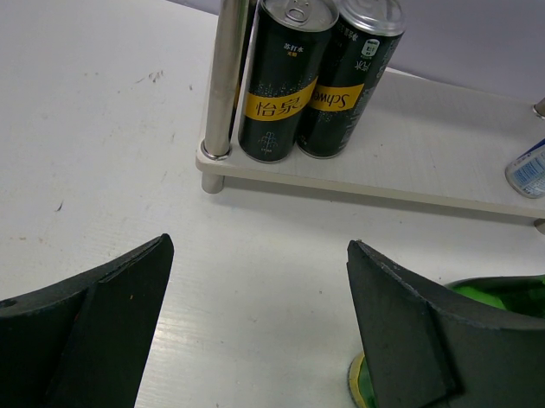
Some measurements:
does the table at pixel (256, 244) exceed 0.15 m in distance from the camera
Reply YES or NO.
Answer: YES
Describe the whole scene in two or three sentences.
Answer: Two dark drink cans with yellow bands stand side by side on a low, pale shelf with metal posts, and part of another can shows at the right edge. The shelf sits on a white, slightly marked surface. Two dark gripper fingers reach in from the bottom, with a green object partly visible at the lower right.
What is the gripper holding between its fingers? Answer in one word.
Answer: Nothing
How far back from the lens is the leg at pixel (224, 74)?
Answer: 0.247 m
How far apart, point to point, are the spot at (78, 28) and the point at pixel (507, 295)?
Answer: 0.578 m
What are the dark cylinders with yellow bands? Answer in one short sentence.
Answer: They are drink cans.
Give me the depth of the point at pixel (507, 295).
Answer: 0.243 m
